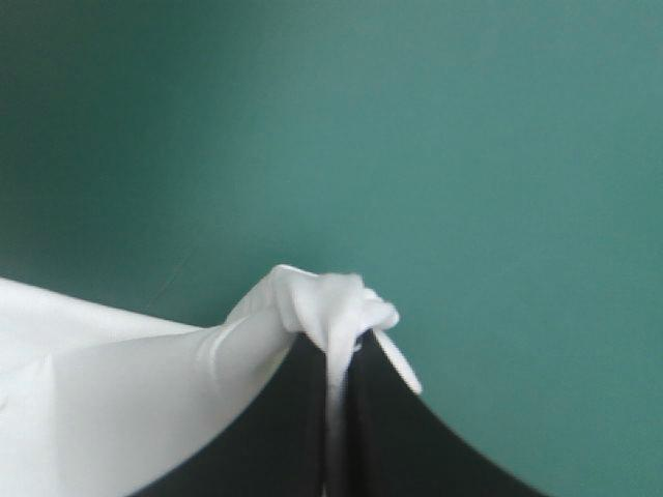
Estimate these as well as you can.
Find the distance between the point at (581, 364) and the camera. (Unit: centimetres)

22.4

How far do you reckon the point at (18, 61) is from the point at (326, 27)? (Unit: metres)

0.132

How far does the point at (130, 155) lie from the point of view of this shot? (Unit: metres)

0.216

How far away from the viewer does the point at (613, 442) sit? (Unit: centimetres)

22.1

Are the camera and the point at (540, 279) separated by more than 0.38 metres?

no

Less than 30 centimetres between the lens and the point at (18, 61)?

yes

